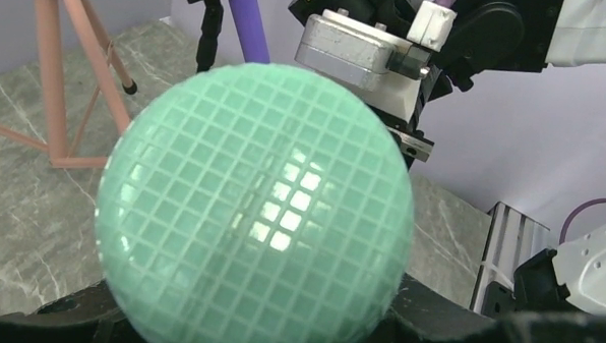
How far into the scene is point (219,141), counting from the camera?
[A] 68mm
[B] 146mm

[A] 68mm

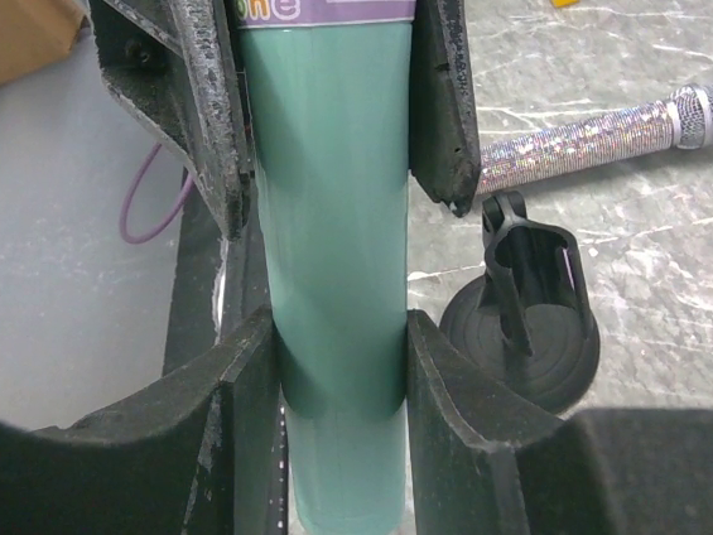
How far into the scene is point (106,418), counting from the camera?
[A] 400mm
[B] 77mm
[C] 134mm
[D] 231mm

[B] 77mm

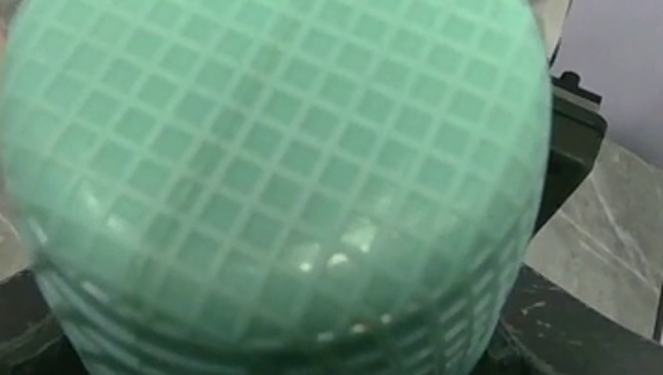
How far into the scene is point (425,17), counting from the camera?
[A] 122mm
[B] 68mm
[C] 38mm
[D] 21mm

[B] 68mm

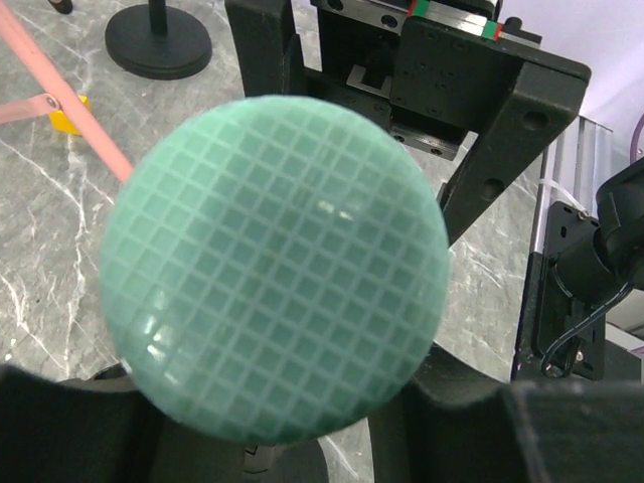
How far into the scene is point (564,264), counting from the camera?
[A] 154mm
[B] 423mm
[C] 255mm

[B] 423mm

